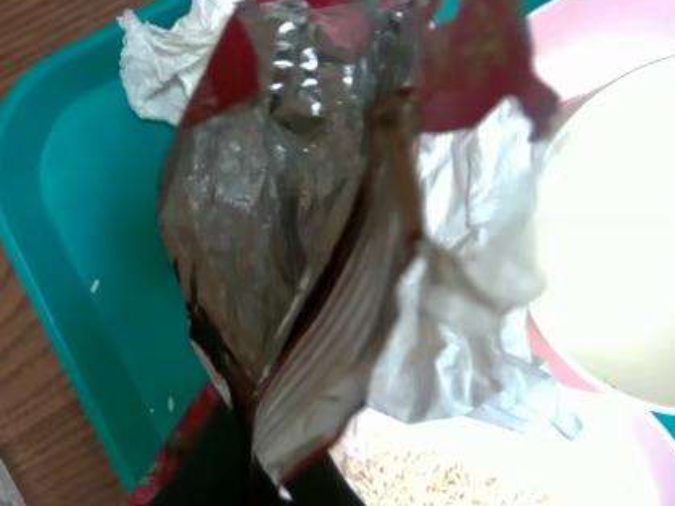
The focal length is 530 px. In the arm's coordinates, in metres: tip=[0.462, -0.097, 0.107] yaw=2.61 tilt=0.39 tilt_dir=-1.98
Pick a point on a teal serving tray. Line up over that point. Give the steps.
Teal serving tray: pixel (73, 150)
Going straight down, the gripper lands at: (272, 284)
Gap right in the image ≈ -0.077 m
Gap up in the image ≈ 0.050 m
Image right, in the arm's axes = (cos(yaw), sin(yaw)) = (cos(2.61), sin(2.61)) = (-0.862, 0.507)
Image up, in the arm's axes = (-sin(yaw), cos(yaw)) = (-0.507, -0.862)
Move = gap right × image right + gap up × image up = -0.077 × (-0.862, 0.507) + 0.050 × (-0.507, -0.862) = (0.041, -0.082) m
Target = tip + move = (0.462, -0.097) + (0.041, -0.082) = (0.503, -0.179) m
Distance to move = √(0.041² + (-0.082)²) = 0.092 m
Lined up to begin with (within 0.02 m)? 0.092 ≥ 0.02, so no
